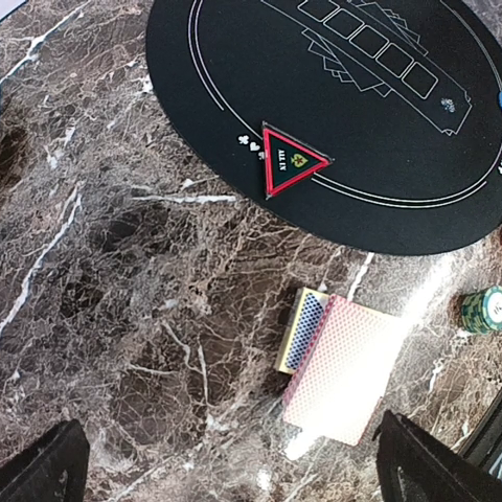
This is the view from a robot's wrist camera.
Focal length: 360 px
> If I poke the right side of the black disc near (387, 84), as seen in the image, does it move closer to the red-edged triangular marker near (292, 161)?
yes
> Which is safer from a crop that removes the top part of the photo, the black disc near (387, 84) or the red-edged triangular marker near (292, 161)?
the red-edged triangular marker
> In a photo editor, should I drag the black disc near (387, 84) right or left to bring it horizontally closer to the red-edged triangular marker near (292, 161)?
left
